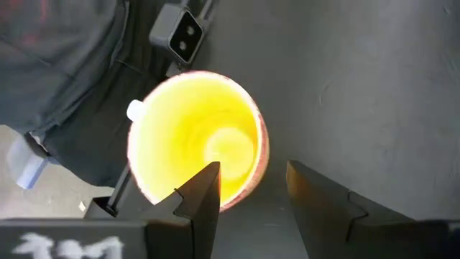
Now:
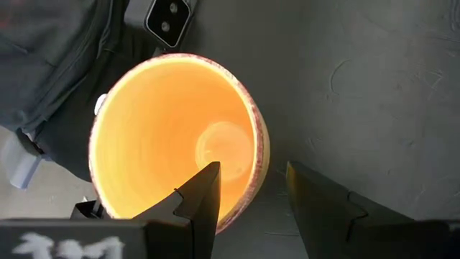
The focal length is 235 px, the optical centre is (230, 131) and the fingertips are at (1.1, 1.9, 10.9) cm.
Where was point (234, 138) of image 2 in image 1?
[239, 141]
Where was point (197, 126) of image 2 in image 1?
[208, 130]
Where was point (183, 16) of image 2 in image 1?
[197, 36]
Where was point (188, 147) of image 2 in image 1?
[197, 149]
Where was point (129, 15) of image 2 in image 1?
[154, 36]
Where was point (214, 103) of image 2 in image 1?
[225, 110]
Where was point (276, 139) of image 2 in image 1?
[274, 143]
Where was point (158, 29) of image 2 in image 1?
[177, 48]
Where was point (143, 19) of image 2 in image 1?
[166, 40]
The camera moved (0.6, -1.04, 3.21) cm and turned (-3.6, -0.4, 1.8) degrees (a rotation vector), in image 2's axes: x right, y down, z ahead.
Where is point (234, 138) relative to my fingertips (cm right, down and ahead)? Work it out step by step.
In image 1: (239, 141)
Lens distortion: small
With the camera's turn undone = (239, 141) rotated by (3.6, 0.4, -1.8) degrees = (241, 126)
Shift in y = 126 - 138 = -12 px
Pixels from centre = 126 - 131 = -5 px
Depth = (focal length * move down - pixels from centre * move ahead) / shift = (235 * (-1.04) - (-5) * 3.21) / (-12) = (-244.4 - (-16.05)) / (-12) = -228.35 / (-12) = 19.0 cm
Right of the camera = (x - centre x) * depth / focal length = (234 - 230) * 19.0 / 235 = 0.3 cm
Down from the camera = (y - centre y) * depth / focal length = (138 - 131) * 19.0 / 235 = 0.6 cm
Offset = (right, down, depth) - fingertips = (0.3, 0.6, 19.0) - (1.1, 1.9, 10.9) = (-0.8, -1.3, 8.1) cm
Between the fingers? no
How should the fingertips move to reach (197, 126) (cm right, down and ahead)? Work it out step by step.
In image 1: (208, 130)
Lens distortion: small, but the point shifts too little to triangulate reliably
Depth by eye ~ 17.8 cm
Right of the camera = (x - centre x) * depth / focal length = (197 - 230) * 17.8 / 235 = -2.5 cm
Down from the camera = (y - centre y) * depth / focal length = (126 - 131) * 17.8 / 235 = -0.4 cm
Offset = (right, down, depth) - fingertips = (-2.5, -0.4, 17.8) - (1.1, 1.9, 10.9) = (-3.6, -2.3, 6.9) cm
Between the fingers? no
